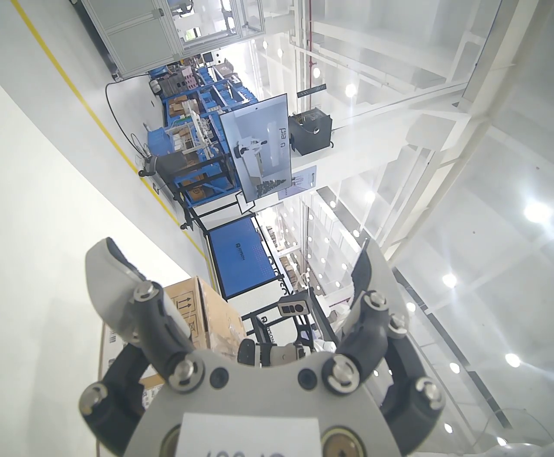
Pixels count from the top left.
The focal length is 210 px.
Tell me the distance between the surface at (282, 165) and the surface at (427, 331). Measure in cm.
approximately 478.6 cm
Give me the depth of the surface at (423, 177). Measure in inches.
approximately 164.9 in
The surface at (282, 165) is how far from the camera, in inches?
approximately 120.2 in
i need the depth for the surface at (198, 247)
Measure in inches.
approximately 141.0 in
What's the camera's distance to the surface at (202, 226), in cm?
approximately 414.2 cm
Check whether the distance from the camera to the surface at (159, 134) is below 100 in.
no
